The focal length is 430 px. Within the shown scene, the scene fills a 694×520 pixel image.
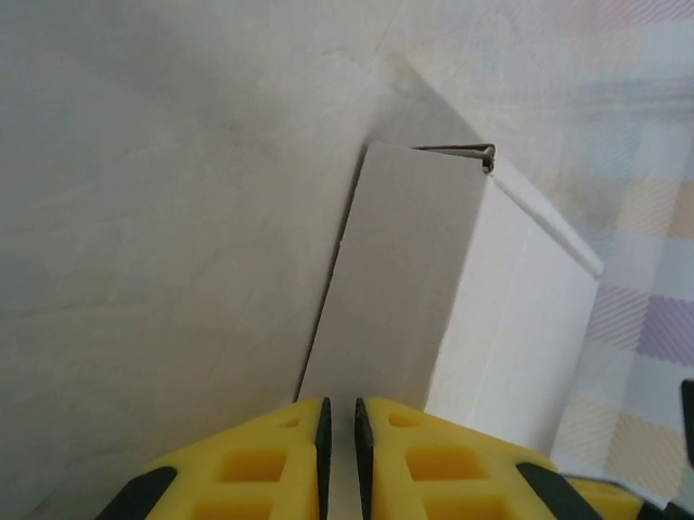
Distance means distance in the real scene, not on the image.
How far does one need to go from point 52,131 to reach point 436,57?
0.318 ft

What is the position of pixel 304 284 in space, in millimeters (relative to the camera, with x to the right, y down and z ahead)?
(-8, 5, 97)

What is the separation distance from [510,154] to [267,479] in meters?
0.143

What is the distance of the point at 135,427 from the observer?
74mm

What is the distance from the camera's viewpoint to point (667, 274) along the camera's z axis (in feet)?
1.956

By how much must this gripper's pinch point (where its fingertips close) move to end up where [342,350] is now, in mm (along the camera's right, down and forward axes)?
(-1, -14, 6)

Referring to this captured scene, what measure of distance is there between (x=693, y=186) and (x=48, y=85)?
77.8cm

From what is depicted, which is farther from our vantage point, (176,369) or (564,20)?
(564,20)

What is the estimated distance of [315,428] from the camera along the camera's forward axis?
7.5 cm

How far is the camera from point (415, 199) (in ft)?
0.331

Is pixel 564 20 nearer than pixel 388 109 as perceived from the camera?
No

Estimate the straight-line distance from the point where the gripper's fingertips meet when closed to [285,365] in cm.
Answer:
1.8

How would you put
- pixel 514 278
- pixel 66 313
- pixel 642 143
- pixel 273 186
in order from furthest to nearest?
1. pixel 642 143
2. pixel 514 278
3. pixel 273 186
4. pixel 66 313

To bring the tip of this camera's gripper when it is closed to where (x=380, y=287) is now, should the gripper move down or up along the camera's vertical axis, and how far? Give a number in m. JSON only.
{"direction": "up", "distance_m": 0.029}

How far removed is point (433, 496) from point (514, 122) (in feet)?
0.472

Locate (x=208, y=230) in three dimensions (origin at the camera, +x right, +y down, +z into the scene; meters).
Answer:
(-0.024, -0.006, 0.077)

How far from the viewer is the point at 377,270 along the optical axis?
0.328ft

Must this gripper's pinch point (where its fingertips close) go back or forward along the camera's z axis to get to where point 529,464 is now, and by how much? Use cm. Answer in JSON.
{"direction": "back", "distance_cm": 2.9}

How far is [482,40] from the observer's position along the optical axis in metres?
0.133

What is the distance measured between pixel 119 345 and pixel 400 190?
0.066 m

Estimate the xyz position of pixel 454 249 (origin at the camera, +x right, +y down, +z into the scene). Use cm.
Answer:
(2.8, -0.3, 10.3)

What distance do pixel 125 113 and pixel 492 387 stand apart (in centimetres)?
12.5

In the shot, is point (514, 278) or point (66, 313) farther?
point (514, 278)

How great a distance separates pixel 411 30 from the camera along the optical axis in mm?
107

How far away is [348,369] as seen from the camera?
99 millimetres

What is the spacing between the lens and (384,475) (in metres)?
0.062

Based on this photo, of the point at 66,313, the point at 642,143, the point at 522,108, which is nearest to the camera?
the point at 66,313
